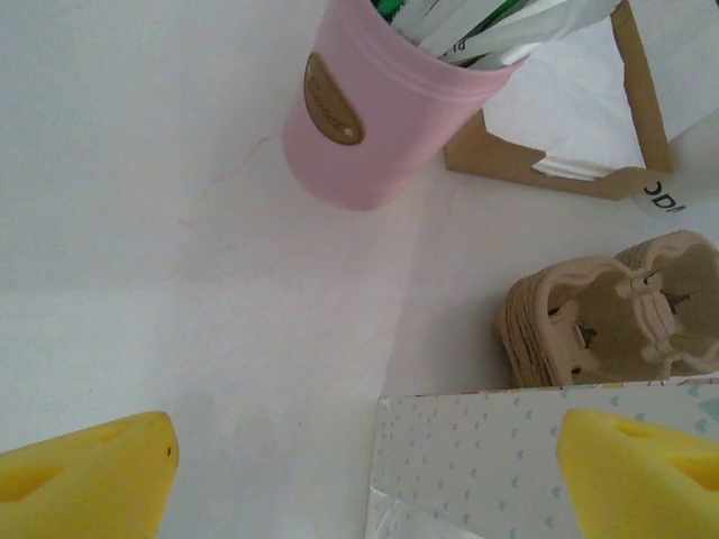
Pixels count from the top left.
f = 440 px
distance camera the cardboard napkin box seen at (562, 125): 15.0 inches.
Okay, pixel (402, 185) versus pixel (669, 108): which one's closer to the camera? Pixel (402, 185).
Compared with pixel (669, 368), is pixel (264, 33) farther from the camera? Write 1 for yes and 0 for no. 1
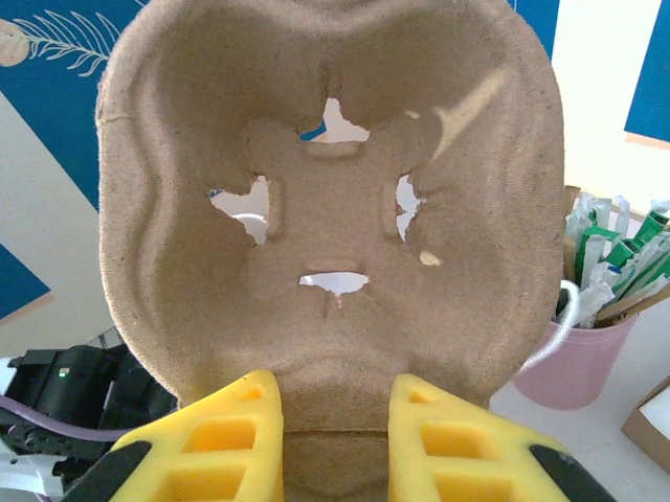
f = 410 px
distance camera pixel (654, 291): 12.9 inches.
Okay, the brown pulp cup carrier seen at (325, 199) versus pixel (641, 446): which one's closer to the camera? The brown pulp cup carrier seen at (325, 199).
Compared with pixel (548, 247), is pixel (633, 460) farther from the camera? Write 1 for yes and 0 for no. 1
